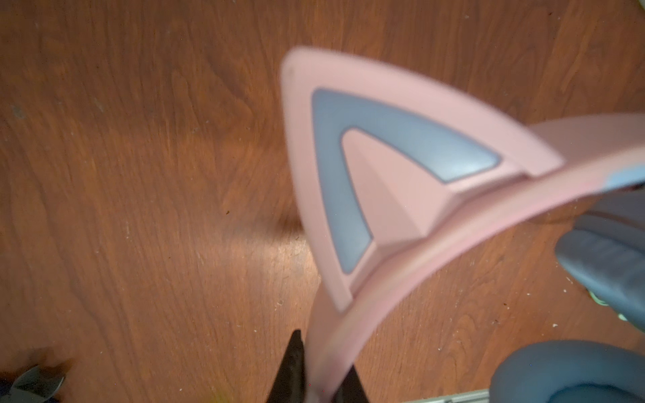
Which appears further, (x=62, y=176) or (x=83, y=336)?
(x=83, y=336)

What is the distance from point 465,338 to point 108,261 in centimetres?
37.5

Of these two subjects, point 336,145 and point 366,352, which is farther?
point 366,352

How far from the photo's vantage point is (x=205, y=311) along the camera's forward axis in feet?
0.65

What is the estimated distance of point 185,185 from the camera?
0.16 metres

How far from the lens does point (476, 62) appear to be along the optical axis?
0.559ft

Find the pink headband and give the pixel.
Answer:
(401, 279)

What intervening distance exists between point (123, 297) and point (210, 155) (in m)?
0.13

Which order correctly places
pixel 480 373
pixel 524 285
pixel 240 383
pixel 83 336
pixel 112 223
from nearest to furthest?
pixel 112 223
pixel 83 336
pixel 240 383
pixel 524 285
pixel 480 373

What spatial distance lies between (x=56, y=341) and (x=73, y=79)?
19.2 centimetres

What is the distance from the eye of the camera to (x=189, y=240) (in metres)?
0.17

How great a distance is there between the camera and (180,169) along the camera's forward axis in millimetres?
158

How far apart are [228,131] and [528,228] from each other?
0.30 m

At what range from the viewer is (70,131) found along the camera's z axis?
14.0 centimetres

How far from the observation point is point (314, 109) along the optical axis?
5.5cm

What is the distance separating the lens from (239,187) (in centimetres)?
16.9

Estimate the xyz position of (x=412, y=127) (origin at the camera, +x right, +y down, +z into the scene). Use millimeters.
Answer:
(23, -18, 54)

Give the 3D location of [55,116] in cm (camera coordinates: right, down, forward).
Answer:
(-15.8, -5.1, 13.6)
